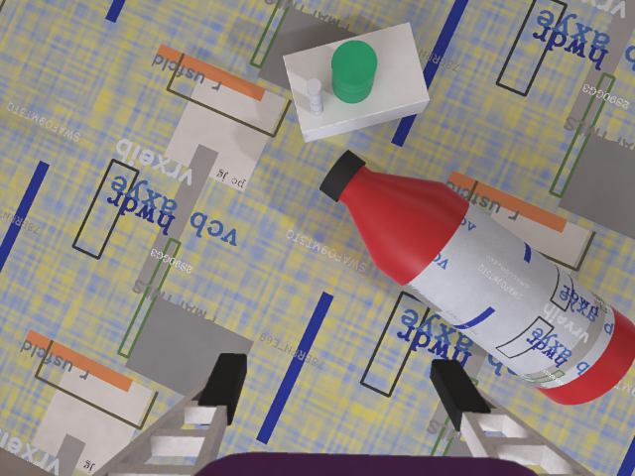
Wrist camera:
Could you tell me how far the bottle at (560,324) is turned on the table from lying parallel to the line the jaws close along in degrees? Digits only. 35
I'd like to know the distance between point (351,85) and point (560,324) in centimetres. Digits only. 16.9
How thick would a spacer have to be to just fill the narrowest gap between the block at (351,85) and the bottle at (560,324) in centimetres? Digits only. 2.2
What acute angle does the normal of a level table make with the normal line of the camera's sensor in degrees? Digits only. 3
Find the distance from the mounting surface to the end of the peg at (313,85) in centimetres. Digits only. 3.6
